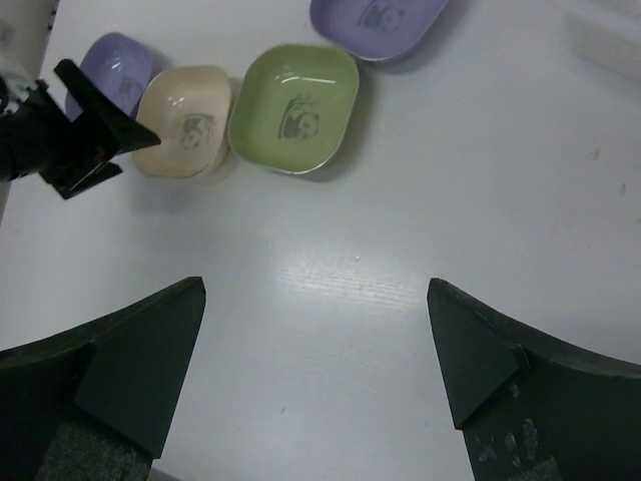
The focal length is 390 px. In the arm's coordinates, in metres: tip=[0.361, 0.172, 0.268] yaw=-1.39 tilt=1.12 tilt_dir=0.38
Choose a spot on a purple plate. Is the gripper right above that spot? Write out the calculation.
Purple plate: at (377, 30)
Where the gripper would land: (423, 309)
Gap right in the picture ~ -0.036 m
Gap up in the picture ~ 0.310 m
Picture right, in the arm's axes = (cos(yaw), sin(yaw)) = (cos(-1.39), sin(-1.39)) = (0.180, -0.984)
Picture up, in the arm's axes = (-sin(yaw), cos(yaw)) = (0.984, 0.180)
Move = gap right * picture right + gap up * picture up = -0.036 * (0.180, -0.984) + 0.310 * (0.984, 0.180) = (0.299, 0.091) m
Target = tip + move = (0.361, 0.172) + (0.299, 0.091) = (0.660, 0.263) m
Length of the move = sqrt(0.299**2 + 0.091**2) = 0.313 m
Lined up (within 0.02 m)? 0.313 >= 0.02, so no
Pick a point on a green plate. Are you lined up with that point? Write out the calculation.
Green plate: at (290, 117)
Where the gripper would land: (423, 309)
Gap right in the picture ~ -0.143 m
Gap up in the picture ~ 0.222 m
Picture right, in the arm's axes = (cos(yaw), sin(yaw)) = (cos(-1.39), sin(-1.39)) = (0.180, -0.984)
Picture up, in the arm's axes = (-sin(yaw), cos(yaw)) = (0.984, 0.180)
Move = gap right * picture right + gap up * picture up = -0.143 * (0.180, -0.984) + 0.222 * (0.984, 0.180) = (0.193, 0.181) m
Target = tip + move = (0.361, 0.172) + (0.193, 0.181) = (0.554, 0.353) m
Length of the move = sqrt(0.193**2 + 0.181**2) = 0.265 m
Lined up (within 0.02 m)? 0.265 >= 0.02, so no
